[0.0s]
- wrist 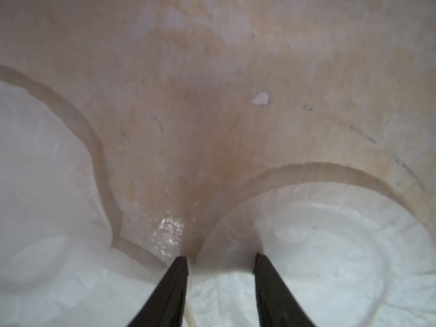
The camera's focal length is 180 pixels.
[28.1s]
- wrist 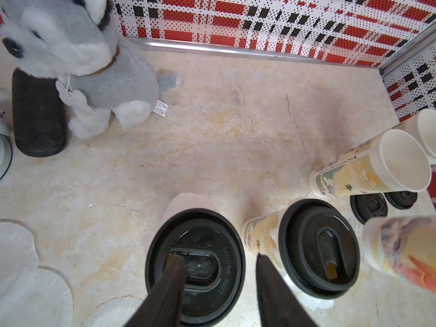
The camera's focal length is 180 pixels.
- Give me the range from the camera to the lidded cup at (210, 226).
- 16.1 cm
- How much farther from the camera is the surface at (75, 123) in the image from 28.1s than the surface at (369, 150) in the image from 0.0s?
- 22.2 cm
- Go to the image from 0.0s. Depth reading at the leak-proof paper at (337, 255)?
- 9.2 cm
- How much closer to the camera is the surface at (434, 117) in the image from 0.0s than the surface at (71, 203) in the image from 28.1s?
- 22.6 cm
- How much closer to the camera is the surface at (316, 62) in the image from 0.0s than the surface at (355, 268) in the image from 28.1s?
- 10.2 cm
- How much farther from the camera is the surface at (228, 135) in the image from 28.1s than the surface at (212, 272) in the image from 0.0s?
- 30.4 cm
